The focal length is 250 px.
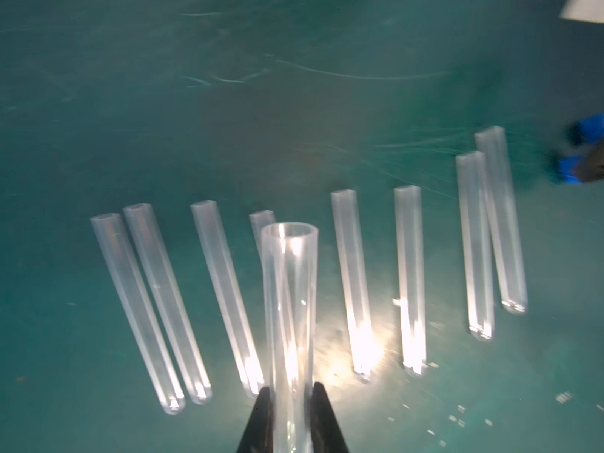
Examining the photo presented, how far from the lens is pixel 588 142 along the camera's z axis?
0.769 feet

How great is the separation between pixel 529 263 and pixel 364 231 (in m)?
0.154

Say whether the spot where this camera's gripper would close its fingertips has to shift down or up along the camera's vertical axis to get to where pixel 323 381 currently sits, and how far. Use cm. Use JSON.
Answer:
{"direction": "down", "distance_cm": 6.7}

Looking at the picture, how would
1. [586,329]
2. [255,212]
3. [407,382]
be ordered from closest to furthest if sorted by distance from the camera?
[255,212], [407,382], [586,329]

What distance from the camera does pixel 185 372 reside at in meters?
0.191

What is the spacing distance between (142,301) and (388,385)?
0.692ft

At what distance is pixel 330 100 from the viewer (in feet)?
0.661

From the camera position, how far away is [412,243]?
215mm

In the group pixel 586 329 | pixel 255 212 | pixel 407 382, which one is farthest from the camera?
pixel 586 329

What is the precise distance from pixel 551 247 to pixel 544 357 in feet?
0.314

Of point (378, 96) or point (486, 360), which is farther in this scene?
point (486, 360)

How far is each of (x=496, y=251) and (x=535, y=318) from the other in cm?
7.2

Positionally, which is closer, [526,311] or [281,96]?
[281,96]

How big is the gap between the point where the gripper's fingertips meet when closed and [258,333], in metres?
0.113

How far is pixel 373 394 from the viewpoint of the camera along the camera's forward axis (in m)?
0.216

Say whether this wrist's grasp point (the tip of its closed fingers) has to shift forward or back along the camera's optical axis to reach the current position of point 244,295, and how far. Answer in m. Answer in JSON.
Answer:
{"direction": "forward", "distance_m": 0.102}

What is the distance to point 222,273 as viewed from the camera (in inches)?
7.58

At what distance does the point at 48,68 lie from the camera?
6.83 inches

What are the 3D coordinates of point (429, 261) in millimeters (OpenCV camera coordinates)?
(106, 28, 218)

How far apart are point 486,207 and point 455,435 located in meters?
0.193

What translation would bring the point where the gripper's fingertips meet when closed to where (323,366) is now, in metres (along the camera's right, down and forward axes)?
(0.022, 0.056, 0.115)

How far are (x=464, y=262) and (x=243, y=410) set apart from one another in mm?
218

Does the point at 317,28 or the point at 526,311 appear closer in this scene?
the point at 317,28

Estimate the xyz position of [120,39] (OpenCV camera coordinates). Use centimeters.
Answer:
(-13.0, -12.5, 18.0)

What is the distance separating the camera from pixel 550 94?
228mm

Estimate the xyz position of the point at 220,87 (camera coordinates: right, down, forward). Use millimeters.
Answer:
(-61, -97, 190)

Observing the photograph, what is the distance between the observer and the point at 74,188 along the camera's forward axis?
178 millimetres
